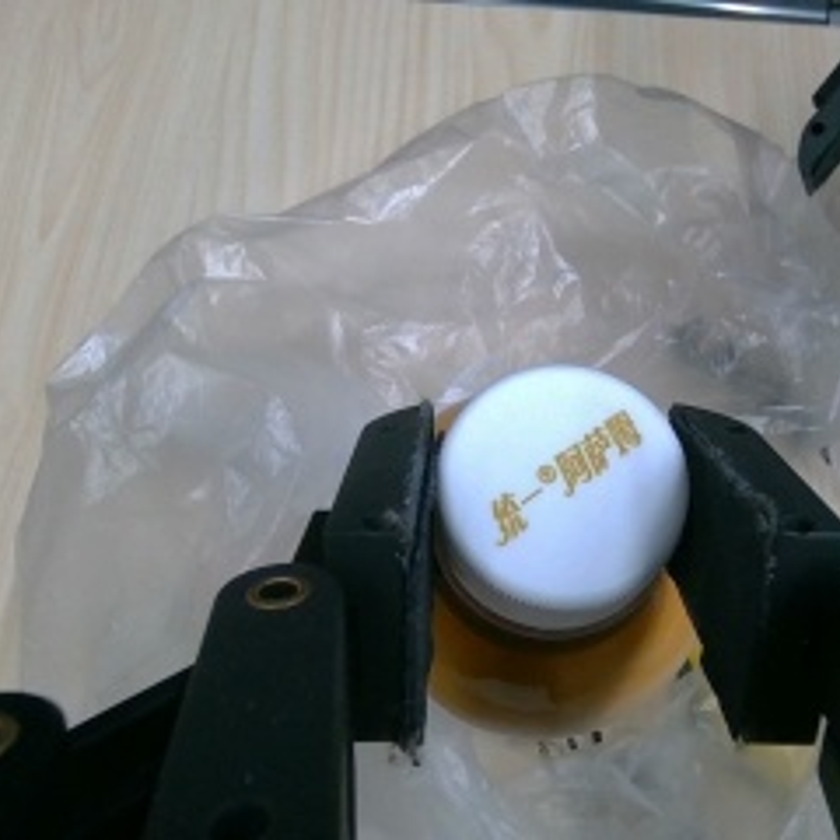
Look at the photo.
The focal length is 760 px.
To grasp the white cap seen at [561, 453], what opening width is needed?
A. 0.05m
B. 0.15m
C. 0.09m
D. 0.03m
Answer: D
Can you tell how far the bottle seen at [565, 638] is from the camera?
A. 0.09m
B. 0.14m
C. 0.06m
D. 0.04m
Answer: A
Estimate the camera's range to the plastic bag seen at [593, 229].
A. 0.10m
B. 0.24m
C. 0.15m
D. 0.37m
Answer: B
